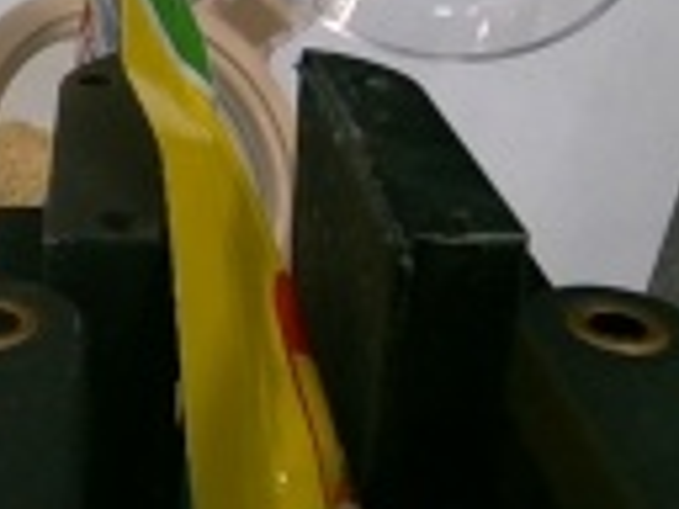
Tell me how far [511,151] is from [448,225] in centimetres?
33.2

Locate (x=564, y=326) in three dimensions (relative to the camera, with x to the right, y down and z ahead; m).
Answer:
(0.014, 0.004, 0.080)

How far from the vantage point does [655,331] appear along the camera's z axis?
8.1 centimetres

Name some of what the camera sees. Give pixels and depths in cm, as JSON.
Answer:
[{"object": "yellow bag", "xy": [241, 426], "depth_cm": 8.5}]

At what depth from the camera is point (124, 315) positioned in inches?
3.26

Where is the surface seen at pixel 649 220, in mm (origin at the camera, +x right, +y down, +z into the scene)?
(107, -14, 439)

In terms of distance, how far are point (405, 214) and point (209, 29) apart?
16.0 cm

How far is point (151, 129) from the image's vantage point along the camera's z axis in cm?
9.8

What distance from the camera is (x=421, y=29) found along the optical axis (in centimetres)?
22.8

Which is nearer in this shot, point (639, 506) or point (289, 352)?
point (639, 506)

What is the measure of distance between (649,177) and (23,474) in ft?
1.329

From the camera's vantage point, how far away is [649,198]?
44.1 centimetres

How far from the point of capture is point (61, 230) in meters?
0.082

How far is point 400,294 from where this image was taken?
0.080m

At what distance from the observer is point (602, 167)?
0.431m

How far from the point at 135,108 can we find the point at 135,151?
12mm
